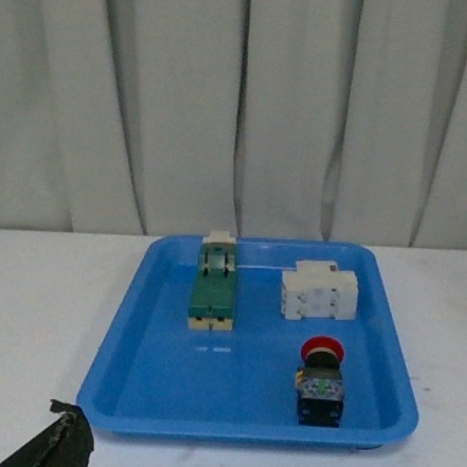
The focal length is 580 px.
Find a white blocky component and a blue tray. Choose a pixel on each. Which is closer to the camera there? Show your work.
White blocky component: pixel (316, 290), depth ≈ 58.2 cm
Blue tray: pixel (166, 379), depth ≈ 51.2 cm
Depths: 51.2 < 58.2
Answer: blue tray
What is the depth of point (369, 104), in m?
0.625
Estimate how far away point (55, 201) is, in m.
0.719
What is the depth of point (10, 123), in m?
0.660
